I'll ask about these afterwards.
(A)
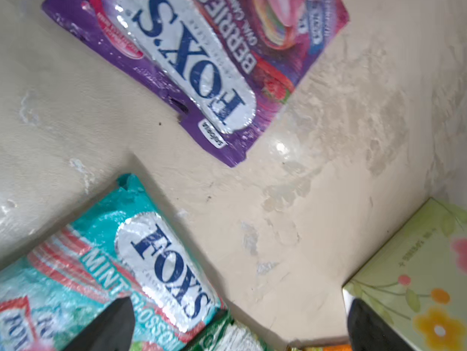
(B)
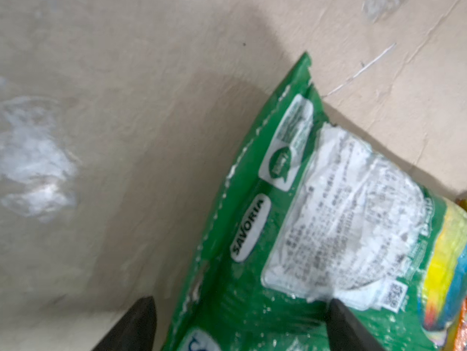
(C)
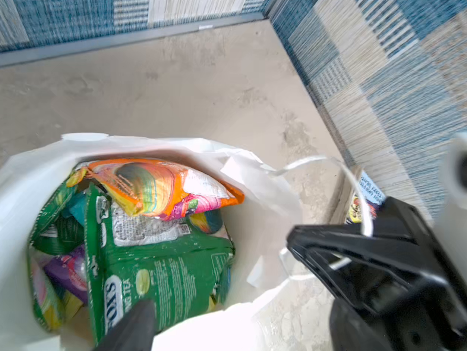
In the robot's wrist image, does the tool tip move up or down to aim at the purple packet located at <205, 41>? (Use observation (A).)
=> Up.
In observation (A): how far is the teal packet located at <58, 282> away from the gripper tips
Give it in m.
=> 0.108 m.
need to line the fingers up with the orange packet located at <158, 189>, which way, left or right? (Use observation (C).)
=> Left.
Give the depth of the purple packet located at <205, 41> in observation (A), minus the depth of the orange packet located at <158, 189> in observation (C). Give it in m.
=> -0.074 m.
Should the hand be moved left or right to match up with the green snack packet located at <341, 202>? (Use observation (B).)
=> Right.
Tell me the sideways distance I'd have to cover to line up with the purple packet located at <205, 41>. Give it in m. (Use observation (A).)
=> Left 0.017 m.
